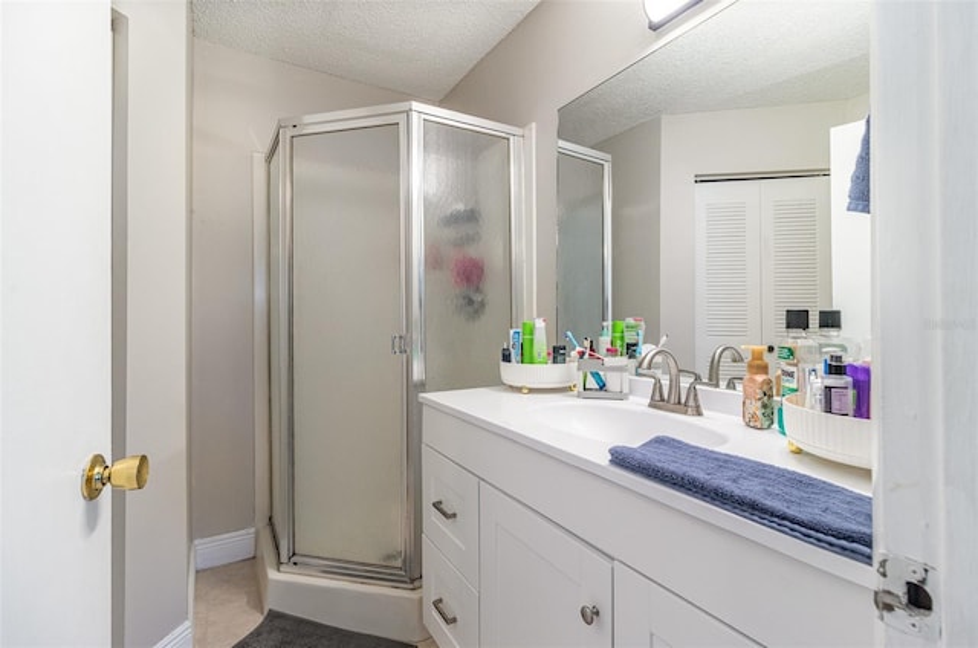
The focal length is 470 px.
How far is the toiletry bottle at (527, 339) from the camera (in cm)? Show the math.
Endpoints: (527, 320), (527, 363)
Real size ≈ 13.8 cm
Size in pixels = 363 − 320 = 43 px
Distance from the camera = focal length × real size / size in pixels = 470 × 13.8 / 43 = 150.8 cm
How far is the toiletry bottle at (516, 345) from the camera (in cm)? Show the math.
Endpoints: (516, 328), (515, 363)
Real size ≈ 11.3 cm
Size in pixels = √((516 − 515)² + (363 − 328)²) = 35 px
Distance from the camera = focal length × real size / size in pixels = 470 × 11.3 / 35 = 151.7 cm
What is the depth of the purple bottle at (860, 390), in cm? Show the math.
Endpoints: (858, 362), (861, 418)
Real size ≈ 8.3 cm
Size in pixels = √((861 − 858)² + (418 − 362)²) = 56 px
Distance from the camera = focal length × real size / size in pixels = 470 × 8.3 / 56 = 69.7 cm
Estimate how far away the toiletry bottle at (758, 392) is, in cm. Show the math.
Endpoints: (758, 345), (758, 429)
Real size ≈ 17.4 cm
Size in pixels = 429 − 345 = 84 px
Distance from the camera = focal length × real size / size in pixels = 470 × 17.4 / 84 = 97.4 cm
